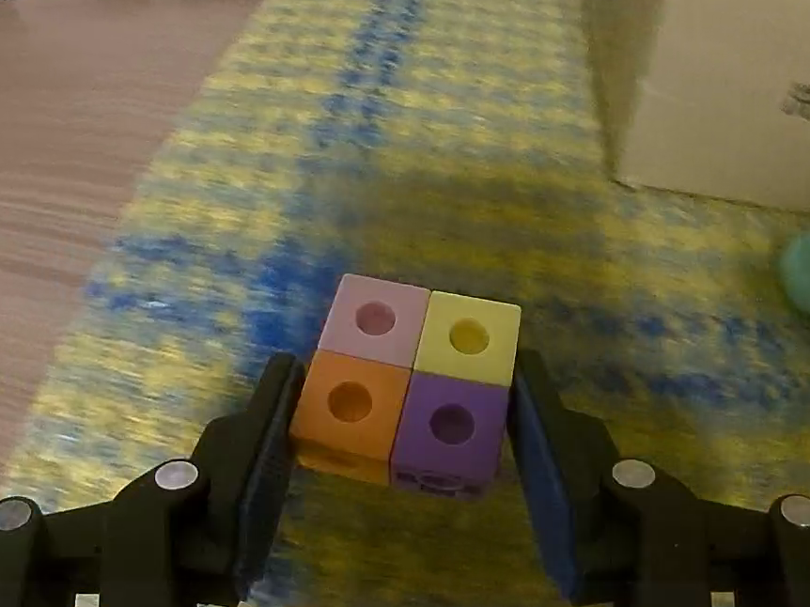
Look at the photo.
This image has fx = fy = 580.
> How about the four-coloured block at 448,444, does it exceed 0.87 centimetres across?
yes
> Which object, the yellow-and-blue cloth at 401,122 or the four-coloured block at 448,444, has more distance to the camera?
the yellow-and-blue cloth
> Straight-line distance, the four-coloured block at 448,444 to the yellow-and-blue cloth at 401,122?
16.0 centimetres
